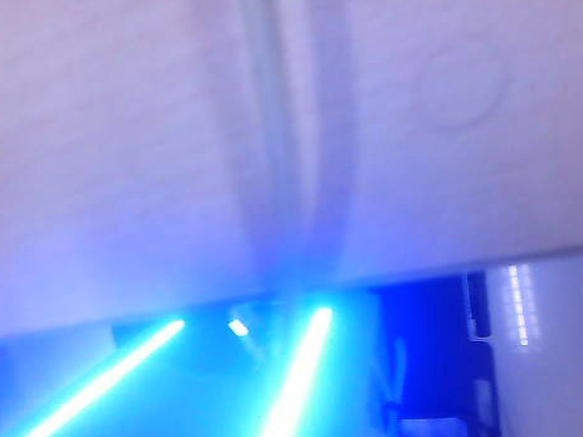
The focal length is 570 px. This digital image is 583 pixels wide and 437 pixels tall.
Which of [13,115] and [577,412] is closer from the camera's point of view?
[13,115]

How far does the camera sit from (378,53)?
71 millimetres

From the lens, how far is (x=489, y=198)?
7.3 centimetres

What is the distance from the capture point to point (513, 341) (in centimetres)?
83.1

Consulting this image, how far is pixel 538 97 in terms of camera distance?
6.8 centimetres

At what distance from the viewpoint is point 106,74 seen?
7.9 centimetres

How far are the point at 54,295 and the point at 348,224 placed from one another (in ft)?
0.160

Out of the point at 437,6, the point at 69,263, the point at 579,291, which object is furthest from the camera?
the point at 579,291

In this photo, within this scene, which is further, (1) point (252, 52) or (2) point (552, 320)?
(2) point (552, 320)

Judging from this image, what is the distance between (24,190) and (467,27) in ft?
0.218

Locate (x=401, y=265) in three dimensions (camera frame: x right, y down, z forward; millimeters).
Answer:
(15, 6, 78)

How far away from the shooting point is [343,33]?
0.071 meters

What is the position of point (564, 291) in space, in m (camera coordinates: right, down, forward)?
(0.382, 0.102, 0.801)

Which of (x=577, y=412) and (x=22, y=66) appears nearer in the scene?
(x=22, y=66)

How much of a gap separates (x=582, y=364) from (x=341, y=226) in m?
0.876

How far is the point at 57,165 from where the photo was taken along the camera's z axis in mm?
85

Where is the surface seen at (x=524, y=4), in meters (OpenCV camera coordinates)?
(0.026, -0.024, 0.066)

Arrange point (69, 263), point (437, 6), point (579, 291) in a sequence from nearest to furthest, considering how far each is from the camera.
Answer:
point (437, 6) < point (69, 263) < point (579, 291)

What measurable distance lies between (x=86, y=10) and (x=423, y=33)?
4.4cm

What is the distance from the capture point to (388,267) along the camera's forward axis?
0.078 meters

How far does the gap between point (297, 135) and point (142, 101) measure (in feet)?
0.072

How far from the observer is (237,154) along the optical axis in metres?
0.078
